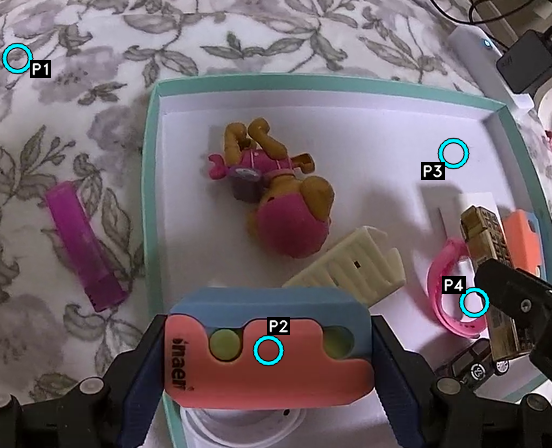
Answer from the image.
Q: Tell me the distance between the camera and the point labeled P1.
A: 19.8 cm
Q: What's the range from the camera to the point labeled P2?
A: 10.0 cm
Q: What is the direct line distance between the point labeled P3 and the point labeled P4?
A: 11.8 cm
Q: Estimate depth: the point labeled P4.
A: 20.1 cm
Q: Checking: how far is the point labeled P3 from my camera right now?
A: 23.8 cm
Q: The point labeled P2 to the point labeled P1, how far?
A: 30.9 cm
